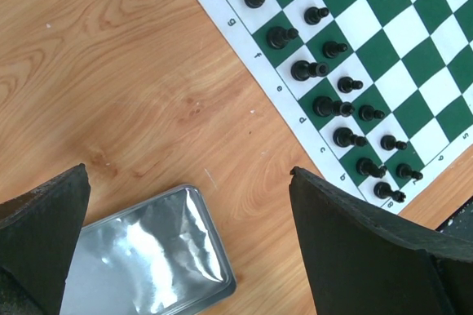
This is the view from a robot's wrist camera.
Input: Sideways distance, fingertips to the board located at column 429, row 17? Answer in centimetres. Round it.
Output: 23 cm to the right
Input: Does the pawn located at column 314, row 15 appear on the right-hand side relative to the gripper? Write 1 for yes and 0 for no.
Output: 1
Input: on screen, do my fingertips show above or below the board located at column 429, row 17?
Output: below
